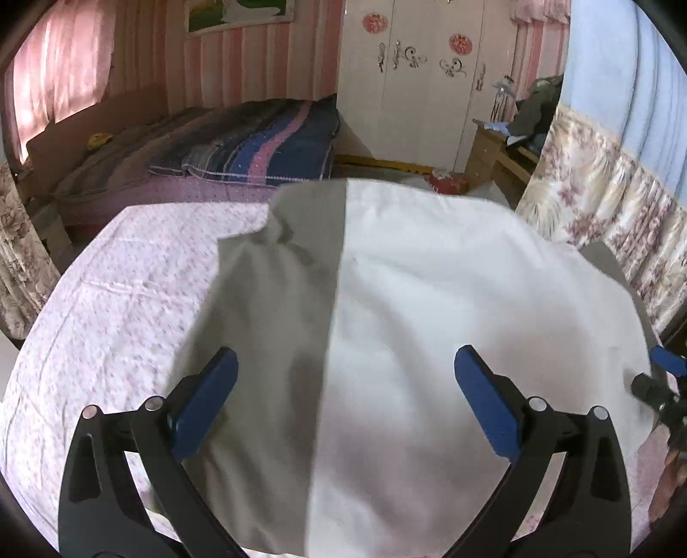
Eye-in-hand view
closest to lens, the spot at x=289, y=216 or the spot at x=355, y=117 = the spot at x=289, y=216
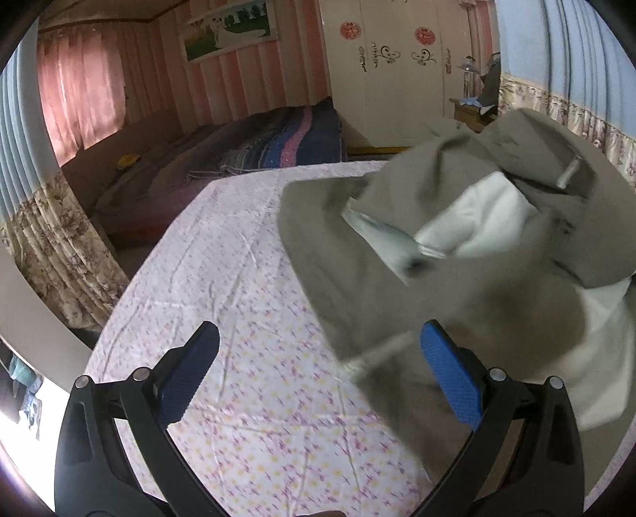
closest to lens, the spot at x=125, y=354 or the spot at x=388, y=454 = the spot at x=388, y=454
